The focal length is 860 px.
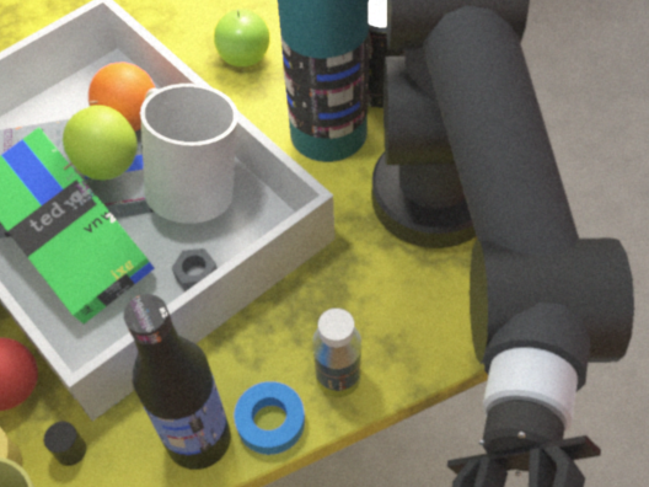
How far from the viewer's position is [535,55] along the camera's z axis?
2234mm

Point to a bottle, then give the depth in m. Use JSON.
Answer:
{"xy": [176, 386], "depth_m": 0.629}

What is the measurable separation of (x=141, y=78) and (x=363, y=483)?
0.989m

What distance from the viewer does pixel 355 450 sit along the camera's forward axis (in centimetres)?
165.4

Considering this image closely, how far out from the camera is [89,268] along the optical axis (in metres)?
0.819

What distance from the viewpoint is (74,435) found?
739mm

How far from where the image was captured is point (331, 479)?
5.328 feet

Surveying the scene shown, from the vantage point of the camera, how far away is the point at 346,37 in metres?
0.803

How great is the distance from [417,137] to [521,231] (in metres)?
0.147

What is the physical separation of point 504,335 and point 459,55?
0.223m

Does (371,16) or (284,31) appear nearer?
(284,31)

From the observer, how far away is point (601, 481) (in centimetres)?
160.6

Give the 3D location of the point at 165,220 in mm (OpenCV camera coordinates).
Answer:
(-169, -24, 905)

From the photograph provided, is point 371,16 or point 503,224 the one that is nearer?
point 503,224

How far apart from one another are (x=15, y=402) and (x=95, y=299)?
11.8 centimetres

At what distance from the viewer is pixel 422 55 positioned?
0.735 m

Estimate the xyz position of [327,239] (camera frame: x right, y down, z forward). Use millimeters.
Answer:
(3, -4, 877)

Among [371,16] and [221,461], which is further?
[371,16]
